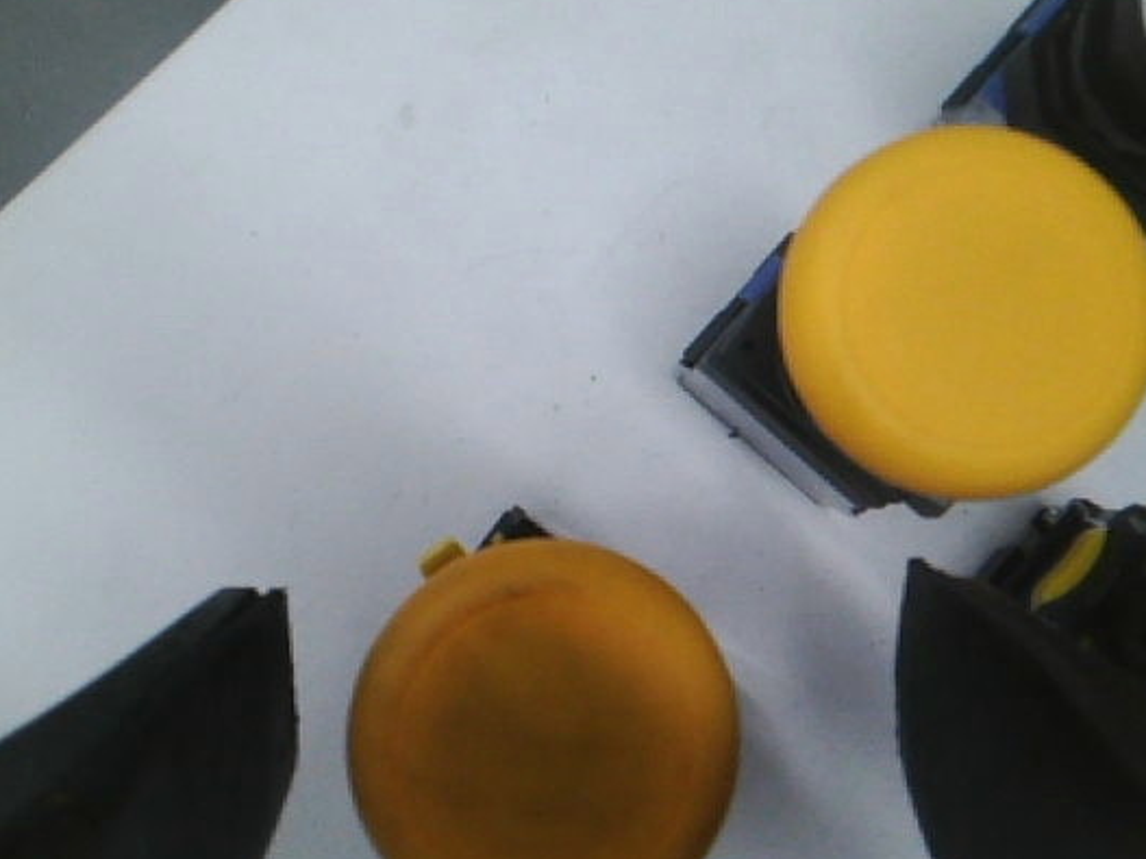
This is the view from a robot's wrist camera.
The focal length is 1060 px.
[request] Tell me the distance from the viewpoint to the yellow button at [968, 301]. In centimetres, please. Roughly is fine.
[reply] Roughly 11 centimetres
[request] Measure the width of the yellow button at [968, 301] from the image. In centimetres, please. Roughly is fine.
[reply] Roughly 4 centimetres
